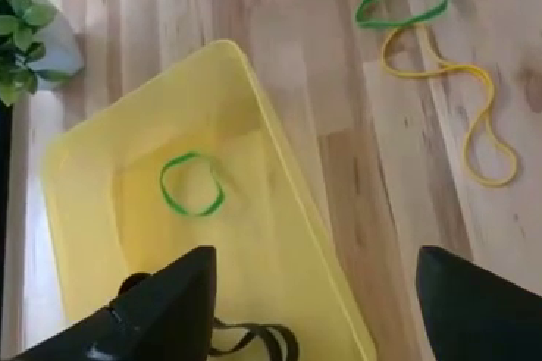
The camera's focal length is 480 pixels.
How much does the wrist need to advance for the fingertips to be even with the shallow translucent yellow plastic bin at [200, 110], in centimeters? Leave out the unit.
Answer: 29.7
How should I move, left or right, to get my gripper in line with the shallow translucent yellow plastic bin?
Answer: left
